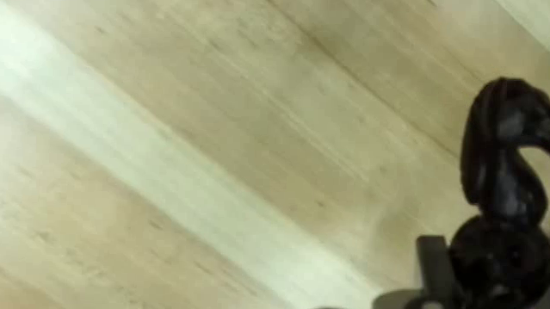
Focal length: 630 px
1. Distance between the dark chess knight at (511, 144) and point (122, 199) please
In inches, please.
approximately 5.5 in
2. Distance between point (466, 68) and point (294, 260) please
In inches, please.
approximately 3.6 in
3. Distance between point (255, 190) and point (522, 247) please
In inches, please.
approximately 4.2 in
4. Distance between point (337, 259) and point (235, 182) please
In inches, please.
approximately 1.8 in
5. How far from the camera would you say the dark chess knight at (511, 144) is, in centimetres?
approximately 15.4 cm
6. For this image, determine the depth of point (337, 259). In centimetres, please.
approximately 23.2 cm
